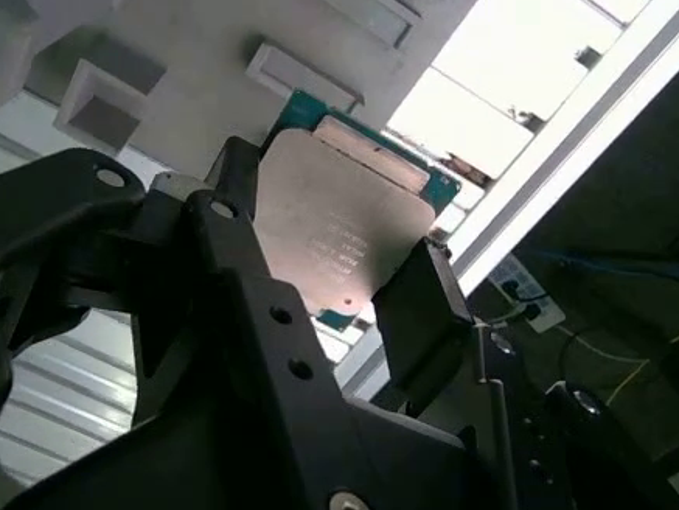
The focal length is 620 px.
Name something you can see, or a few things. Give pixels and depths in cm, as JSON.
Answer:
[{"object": "cpu", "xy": [341, 226], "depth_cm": 14.9}]

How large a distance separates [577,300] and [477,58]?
1.19 m

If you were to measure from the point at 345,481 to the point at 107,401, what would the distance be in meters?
0.41

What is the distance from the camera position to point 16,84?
0.17 m

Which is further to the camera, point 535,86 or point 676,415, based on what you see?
point 676,415

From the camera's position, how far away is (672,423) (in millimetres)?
1620

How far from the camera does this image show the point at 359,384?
0.43 meters

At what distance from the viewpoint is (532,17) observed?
0.30 m

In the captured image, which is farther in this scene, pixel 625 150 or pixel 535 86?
pixel 625 150

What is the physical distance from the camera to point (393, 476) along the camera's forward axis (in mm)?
82

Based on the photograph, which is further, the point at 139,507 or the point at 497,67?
the point at 497,67

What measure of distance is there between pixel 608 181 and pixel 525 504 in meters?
1.28

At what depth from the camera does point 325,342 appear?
1.329 ft

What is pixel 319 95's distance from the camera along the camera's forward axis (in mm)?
298

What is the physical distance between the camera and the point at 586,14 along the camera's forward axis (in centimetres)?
29.9

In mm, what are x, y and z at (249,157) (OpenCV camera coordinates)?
(-21, -22, 139)

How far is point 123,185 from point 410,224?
71mm

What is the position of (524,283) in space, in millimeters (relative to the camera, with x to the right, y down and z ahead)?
(396, 62, 1362)
